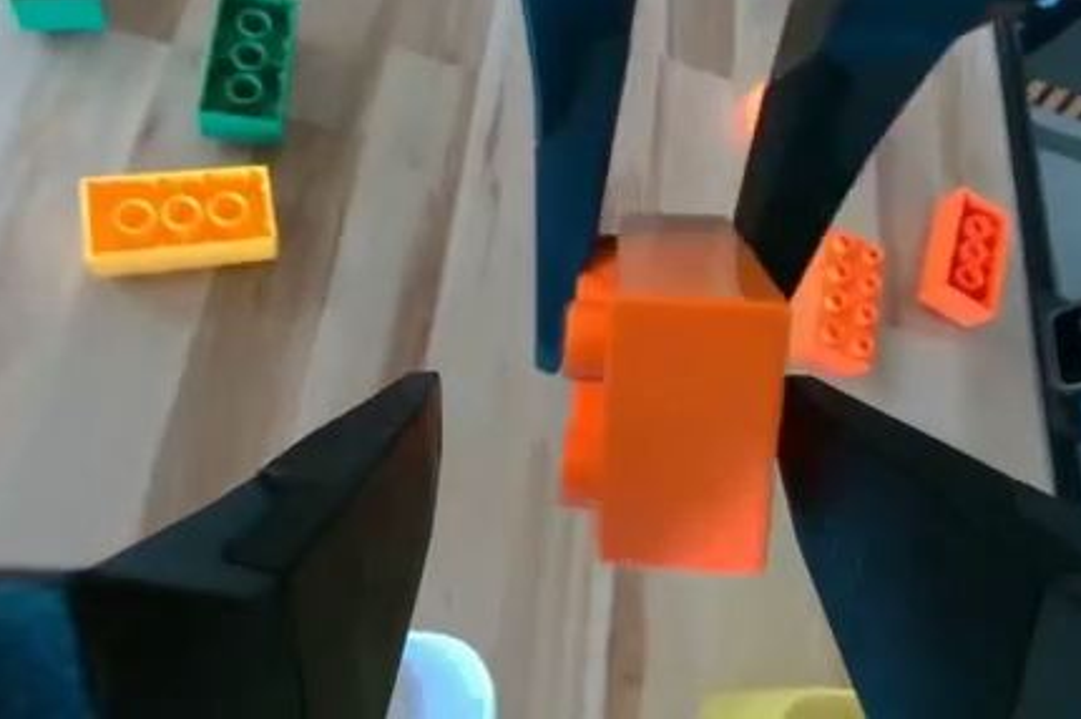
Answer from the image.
Width-wise, the orange-yellow block @ (172,219) comes in at 4 centimetres.
The range from the camera to the orange-yellow block @ (172,219) is 30 centimetres.
